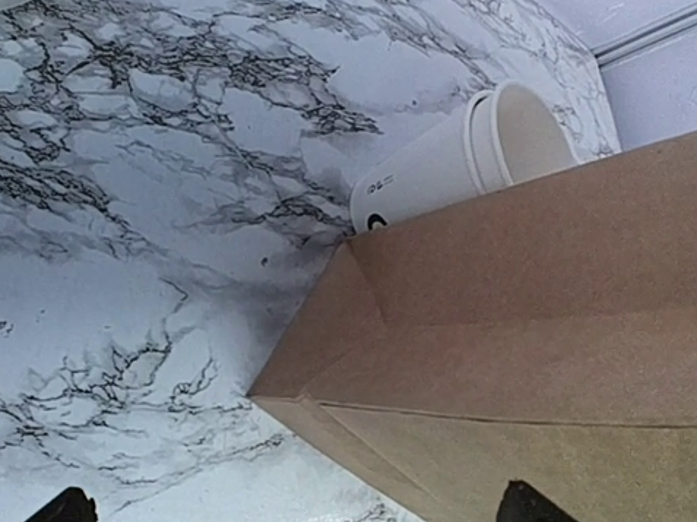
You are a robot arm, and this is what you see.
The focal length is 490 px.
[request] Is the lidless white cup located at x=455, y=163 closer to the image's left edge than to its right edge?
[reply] no
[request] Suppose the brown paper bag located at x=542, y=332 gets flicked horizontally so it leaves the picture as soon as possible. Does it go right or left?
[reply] right
